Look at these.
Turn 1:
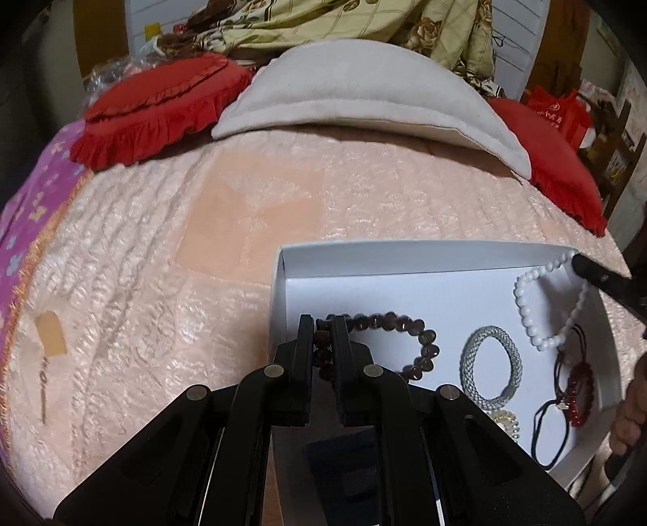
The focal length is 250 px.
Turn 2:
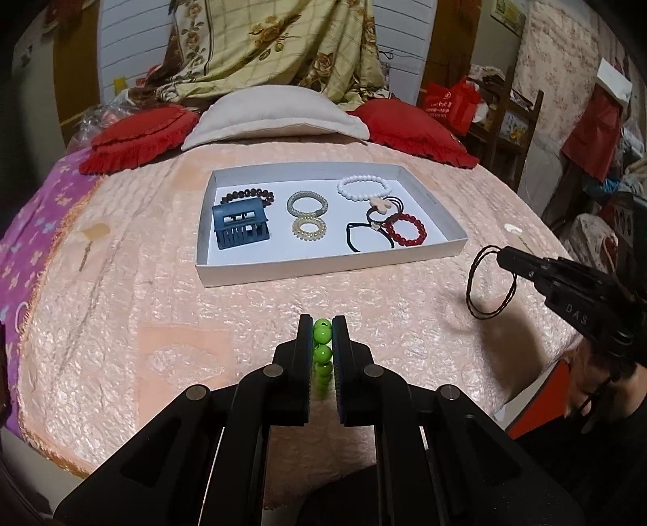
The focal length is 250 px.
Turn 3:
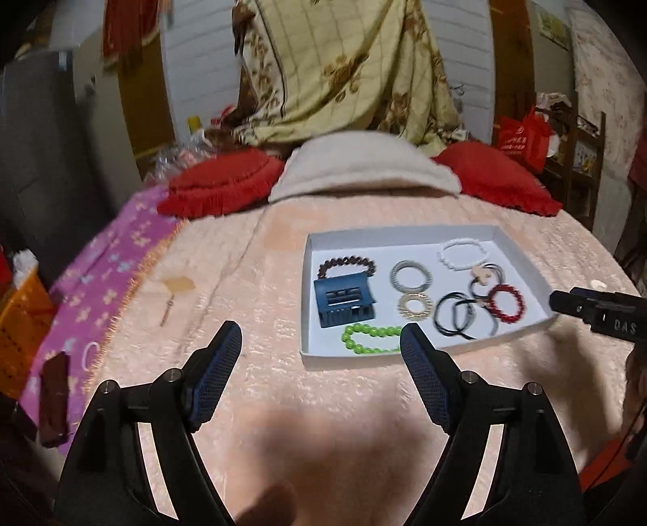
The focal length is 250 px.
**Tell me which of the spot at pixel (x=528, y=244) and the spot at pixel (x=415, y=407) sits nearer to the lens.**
The spot at pixel (x=415, y=407)

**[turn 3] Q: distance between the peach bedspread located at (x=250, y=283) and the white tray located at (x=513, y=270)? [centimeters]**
40.6 centimetres

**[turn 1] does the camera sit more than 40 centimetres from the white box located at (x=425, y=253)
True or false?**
False

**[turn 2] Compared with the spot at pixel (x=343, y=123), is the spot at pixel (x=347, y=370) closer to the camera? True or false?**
True

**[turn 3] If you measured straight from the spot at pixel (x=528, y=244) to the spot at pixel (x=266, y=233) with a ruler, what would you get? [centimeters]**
49.6 centimetres

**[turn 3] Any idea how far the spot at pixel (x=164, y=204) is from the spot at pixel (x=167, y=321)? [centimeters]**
45.0 centimetres

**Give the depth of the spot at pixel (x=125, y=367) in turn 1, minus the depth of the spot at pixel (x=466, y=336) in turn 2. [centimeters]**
-11.6 centimetres

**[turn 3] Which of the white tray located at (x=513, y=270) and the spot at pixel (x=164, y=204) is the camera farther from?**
The spot at pixel (x=164, y=204)

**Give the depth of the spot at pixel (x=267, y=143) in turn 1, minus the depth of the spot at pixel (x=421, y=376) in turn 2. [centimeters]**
3.8 centimetres

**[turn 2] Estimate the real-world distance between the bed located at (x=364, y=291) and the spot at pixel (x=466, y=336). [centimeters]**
12.5 centimetres

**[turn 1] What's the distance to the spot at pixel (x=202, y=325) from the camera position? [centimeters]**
13.8 centimetres

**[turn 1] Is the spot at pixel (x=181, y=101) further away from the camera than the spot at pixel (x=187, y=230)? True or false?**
True

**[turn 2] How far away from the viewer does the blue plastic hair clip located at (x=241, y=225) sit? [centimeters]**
26.4 centimetres

